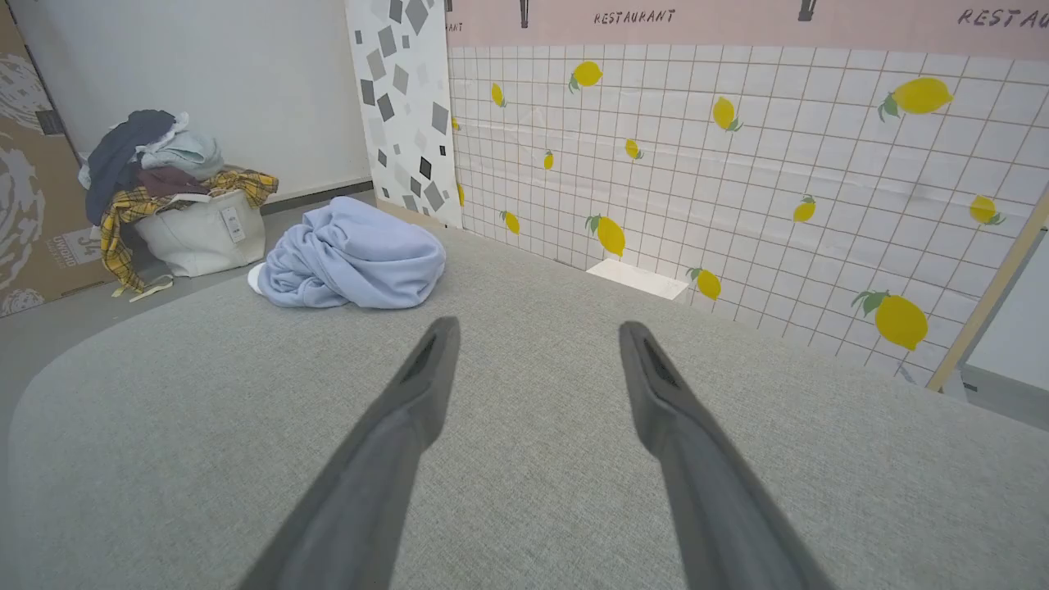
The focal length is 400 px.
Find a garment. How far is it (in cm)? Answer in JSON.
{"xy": [147, 124], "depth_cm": 115.6}
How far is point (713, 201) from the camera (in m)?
0.827
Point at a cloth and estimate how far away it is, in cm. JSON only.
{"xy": [355, 255], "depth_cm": 37.9}
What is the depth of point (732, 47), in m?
0.706
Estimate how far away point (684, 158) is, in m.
0.833
